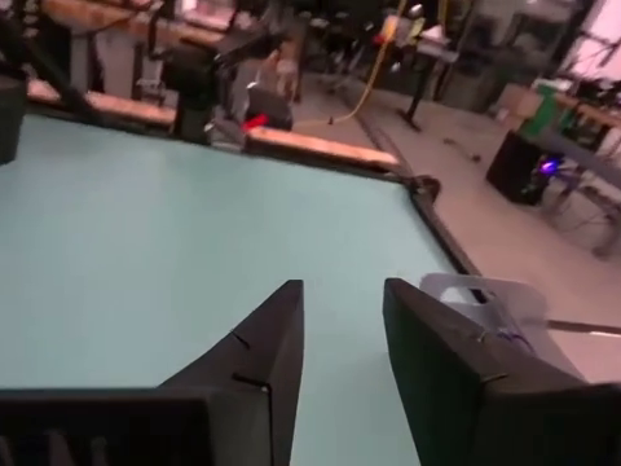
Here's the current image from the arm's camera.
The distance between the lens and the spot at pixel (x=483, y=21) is 176.4in.
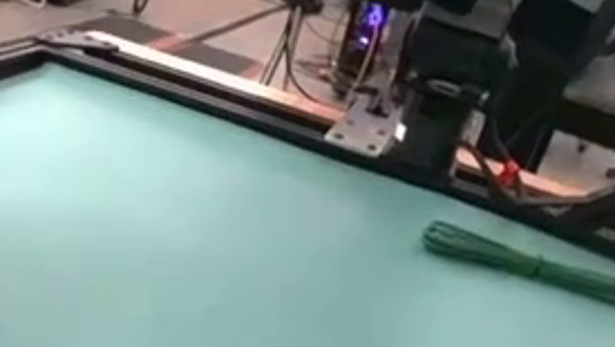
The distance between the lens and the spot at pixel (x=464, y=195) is 25.7in.
